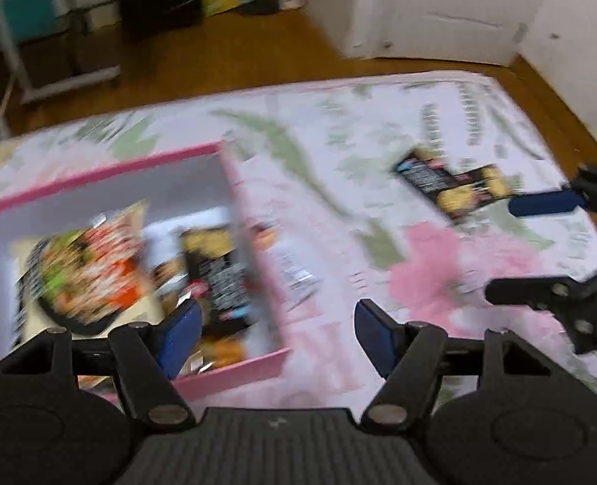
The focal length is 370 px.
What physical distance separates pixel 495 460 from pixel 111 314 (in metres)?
0.269

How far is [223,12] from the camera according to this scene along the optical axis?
4.841 feet

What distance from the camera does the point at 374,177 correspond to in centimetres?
47.9

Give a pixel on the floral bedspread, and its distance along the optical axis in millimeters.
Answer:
(321, 145), 497 millimeters

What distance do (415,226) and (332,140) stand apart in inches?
6.54

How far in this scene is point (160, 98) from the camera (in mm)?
1135

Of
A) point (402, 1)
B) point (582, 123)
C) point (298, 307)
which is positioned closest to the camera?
point (298, 307)

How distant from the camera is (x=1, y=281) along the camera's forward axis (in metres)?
0.320

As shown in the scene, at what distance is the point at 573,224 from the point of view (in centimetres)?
48.8

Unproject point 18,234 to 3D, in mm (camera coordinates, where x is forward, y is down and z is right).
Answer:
(324, -4, -303)

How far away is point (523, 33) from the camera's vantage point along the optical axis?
55.89 inches

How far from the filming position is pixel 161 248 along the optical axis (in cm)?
39.7

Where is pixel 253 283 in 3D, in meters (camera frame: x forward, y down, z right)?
(0.348, 0.039, -0.042)

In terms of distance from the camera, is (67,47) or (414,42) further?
(414,42)

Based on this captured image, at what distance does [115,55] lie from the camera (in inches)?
48.40

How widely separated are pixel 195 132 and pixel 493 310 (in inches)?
17.85

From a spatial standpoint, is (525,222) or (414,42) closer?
(525,222)

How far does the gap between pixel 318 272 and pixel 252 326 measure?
3.87 inches
